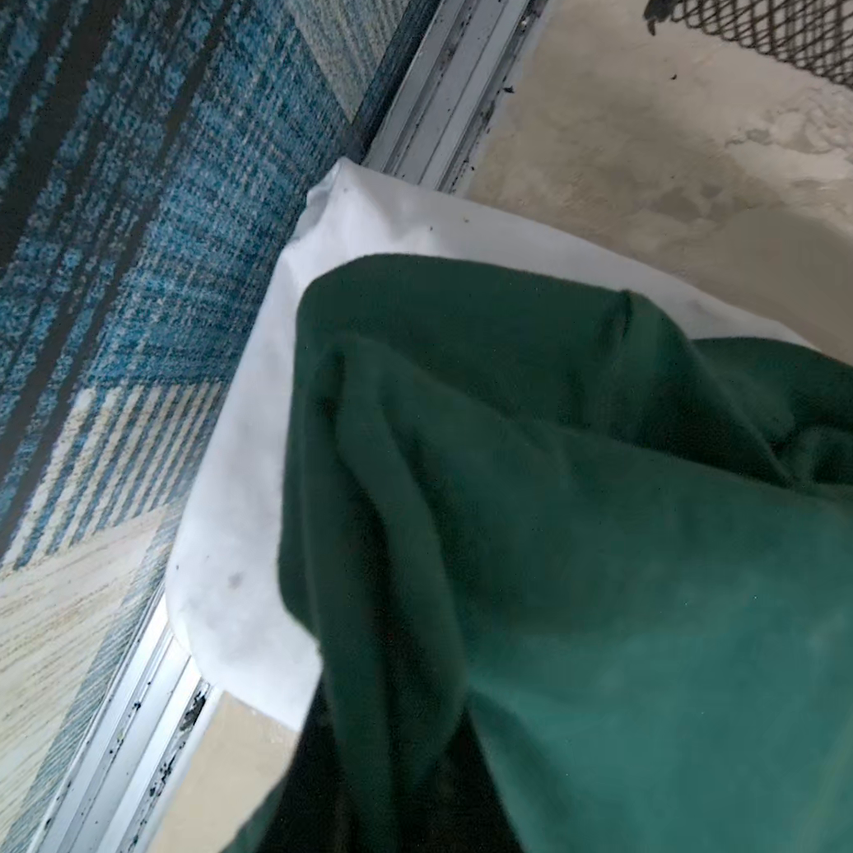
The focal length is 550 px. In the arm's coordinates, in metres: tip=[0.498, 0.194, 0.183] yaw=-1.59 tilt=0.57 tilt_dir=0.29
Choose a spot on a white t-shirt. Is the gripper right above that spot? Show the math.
White t-shirt: pixel (238, 553)
Where the gripper would land: (380, 666)
Gap right in the image ≈ -0.085 m
Gap up in the image ≈ -0.019 m, ignoring height (the point only appears above the landing spot because of the viewpoint)
Image right, in the arm's axes = (cos(yaw), sin(yaw)) = (cos(-1.59), sin(-1.59)) = (-0.019, -1.000)
Image up, in the arm's axes = (-sin(yaw), cos(yaw)) = (1.000, -0.019)
Move = gap right * image right + gap up * image up = -0.085 * (-0.019, -1.000) + (-0.019) * (1.000, -0.019) = (-0.017, 0.085) m
Target = tip + move = (0.498, 0.194) + (-0.017, 0.085) = (0.481, 0.279) m
Distance to move = sqrt((-0.017)^2 + 0.085^2) = 0.087 m
Lined up (within 0.02 m)? 0.087 >= 0.02, so no
